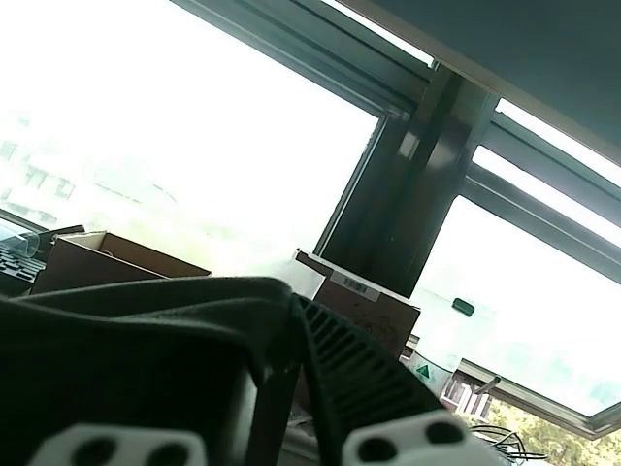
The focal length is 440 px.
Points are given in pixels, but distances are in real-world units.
How much distance lies between the spot at pixel [233, 63] and the spot at pixel [381, 253], point to point?
About 0.417 m apart.

i need the depth for the spot at pixel [381, 253]
The camera is 0.699 m from the spot at pixel [381, 253].

Distance from camera: which is greater, the spot at pixel [233, 63] or the spot at pixel [487, 33]?
I think the spot at pixel [233, 63].

So how far away from us is the spot at pixel [574, 113] in this picture?
About 0.498 m.

What's the distance from my viewpoint to the spot at pixel [284, 214]?
Estimated at 0.797 m.

The spot at pixel [579, 40] is how far from the camera?
About 0.470 m from the camera.

How far are the spot at pixel [284, 214] and the spot at pixel [504, 64] from each other?
They're about 0.430 m apart.

